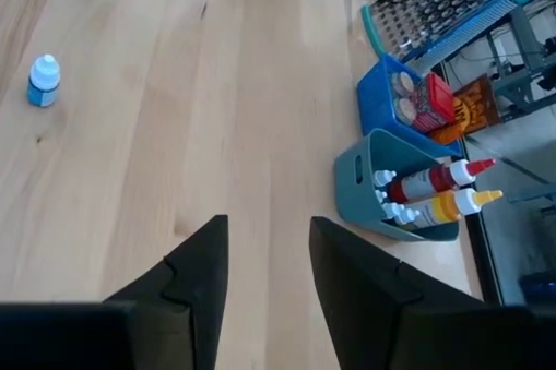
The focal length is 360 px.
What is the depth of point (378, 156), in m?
0.44
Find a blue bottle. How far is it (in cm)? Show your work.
Pixel: (43, 80)
Endpoints: (28, 79), (57, 82)
Apparent size = sqrt((57 - 28)^2 + (82 - 79)^2) = 29 px
Real size ≈ 1.9 cm
Depth = focal length * real size / apparent size = 360 * 1.9 / 29 = 23.6 cm
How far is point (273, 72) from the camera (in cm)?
42.3
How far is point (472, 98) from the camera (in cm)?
46.6
